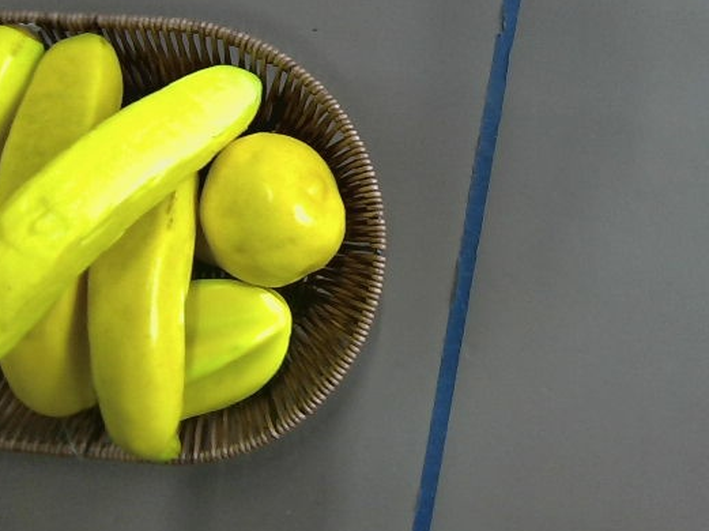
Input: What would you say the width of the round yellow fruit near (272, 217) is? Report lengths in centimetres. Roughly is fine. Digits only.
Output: 6
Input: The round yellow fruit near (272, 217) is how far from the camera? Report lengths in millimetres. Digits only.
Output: 283
